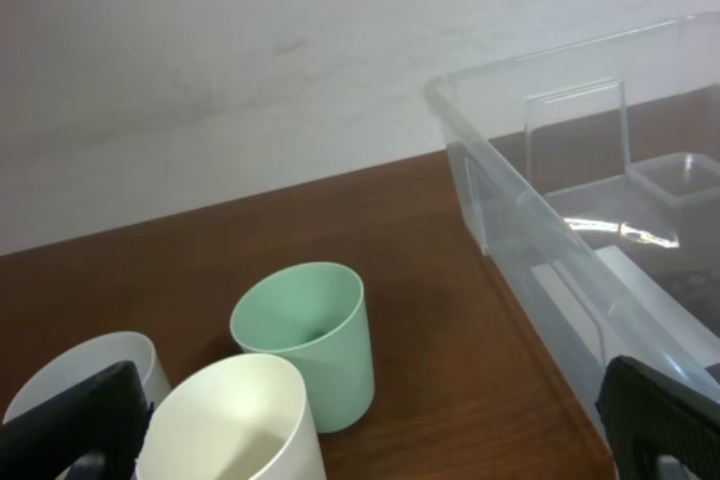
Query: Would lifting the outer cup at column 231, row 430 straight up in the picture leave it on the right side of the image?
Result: no
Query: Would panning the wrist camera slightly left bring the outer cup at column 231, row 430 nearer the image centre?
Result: yes
